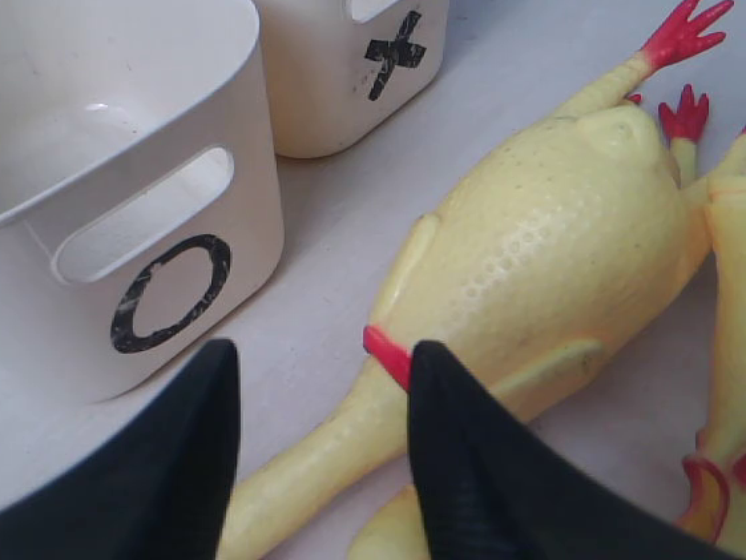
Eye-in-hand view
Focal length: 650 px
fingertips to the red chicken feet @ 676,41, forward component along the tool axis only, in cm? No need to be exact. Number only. 21
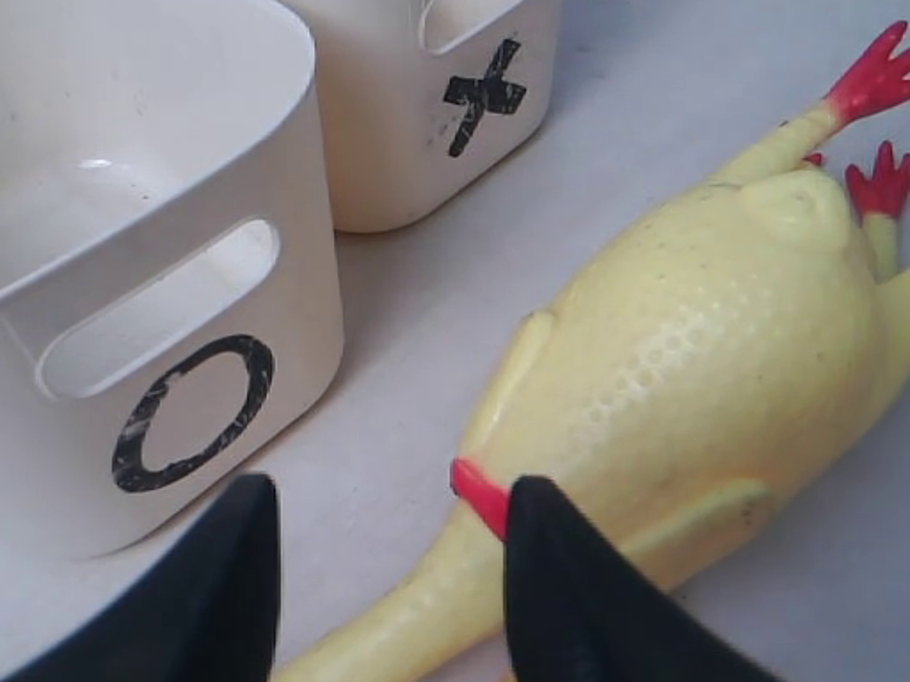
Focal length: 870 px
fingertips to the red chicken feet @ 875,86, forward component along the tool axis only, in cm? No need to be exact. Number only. 20
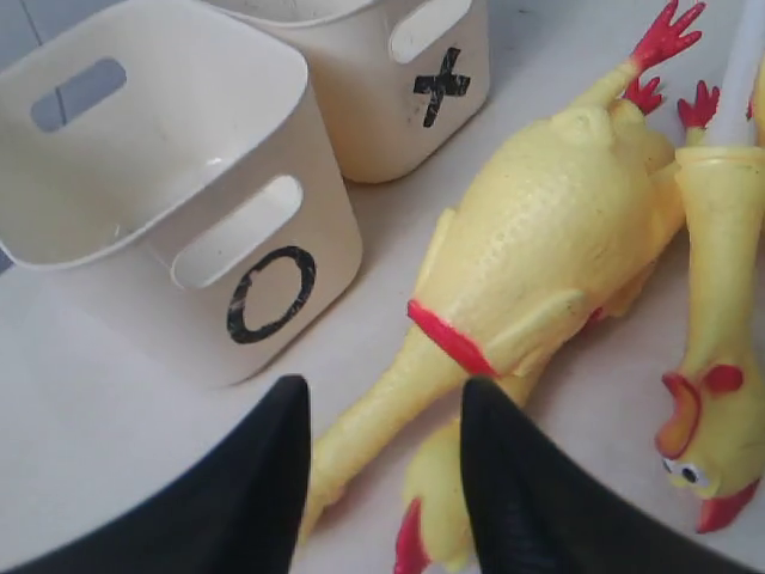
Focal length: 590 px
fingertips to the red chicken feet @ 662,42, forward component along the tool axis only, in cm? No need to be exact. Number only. 24
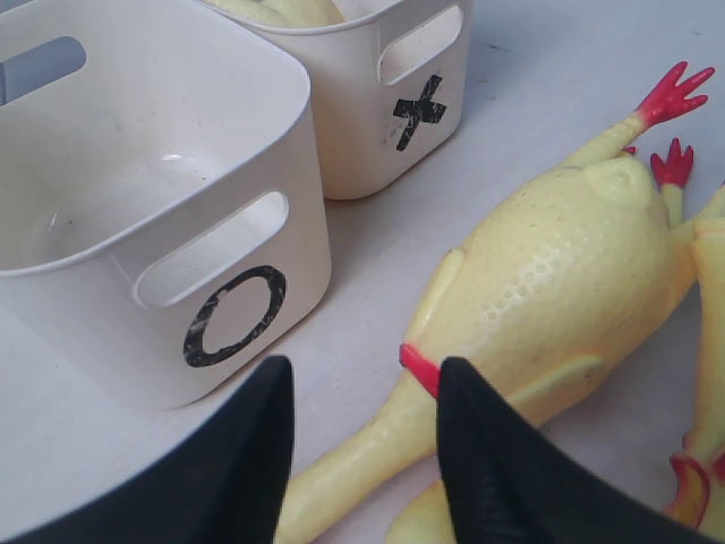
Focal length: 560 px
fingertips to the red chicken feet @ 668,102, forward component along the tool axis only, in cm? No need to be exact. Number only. 21
